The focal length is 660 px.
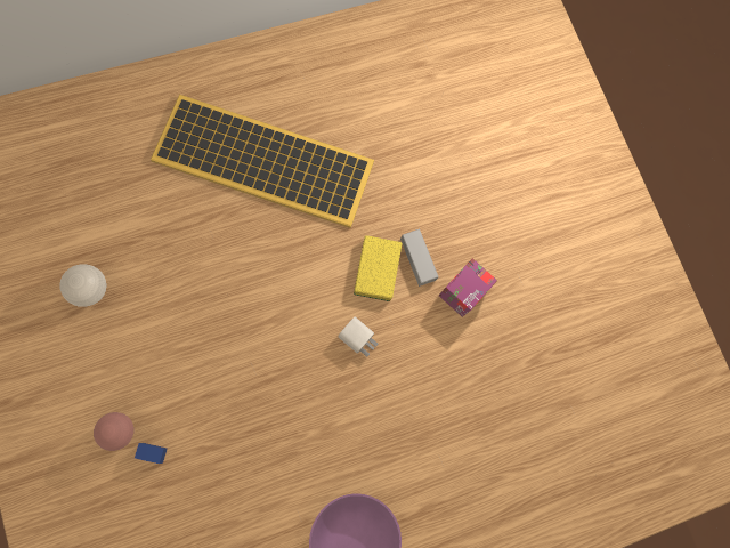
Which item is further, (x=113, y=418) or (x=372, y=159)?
(x=372, y=159)

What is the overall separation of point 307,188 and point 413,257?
0.216 m

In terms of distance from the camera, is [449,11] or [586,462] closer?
[586,462]

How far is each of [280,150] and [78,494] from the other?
63.2 cm

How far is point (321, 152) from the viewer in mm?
1143

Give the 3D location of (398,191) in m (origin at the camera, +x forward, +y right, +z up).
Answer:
(1.155, 0.059, 0.146)

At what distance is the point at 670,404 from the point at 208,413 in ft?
2.510

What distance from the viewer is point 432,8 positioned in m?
1.246

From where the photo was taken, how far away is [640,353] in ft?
3.664

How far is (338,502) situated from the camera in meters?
0.996

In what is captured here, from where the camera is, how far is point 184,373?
1.056 m

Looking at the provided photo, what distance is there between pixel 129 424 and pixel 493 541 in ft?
1.932

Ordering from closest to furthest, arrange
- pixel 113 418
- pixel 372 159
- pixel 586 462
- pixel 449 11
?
pixel 113 418 < pixel 586 462 < pixel 372 159 < pixel 449 11

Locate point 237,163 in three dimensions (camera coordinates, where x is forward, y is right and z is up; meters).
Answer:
(1.131, -0.217, 0.188)

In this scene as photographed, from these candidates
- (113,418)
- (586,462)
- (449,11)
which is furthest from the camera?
(449,11)

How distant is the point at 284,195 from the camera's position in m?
1.121

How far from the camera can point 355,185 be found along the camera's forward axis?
113.3 centimetres

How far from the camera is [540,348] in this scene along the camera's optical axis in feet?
3.630

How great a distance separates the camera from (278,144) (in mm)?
1141

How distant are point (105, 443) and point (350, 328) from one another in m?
0.401

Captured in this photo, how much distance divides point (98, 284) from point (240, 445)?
33.3cm

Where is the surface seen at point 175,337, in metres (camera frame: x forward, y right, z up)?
(1.069, -0.306, -0.102)
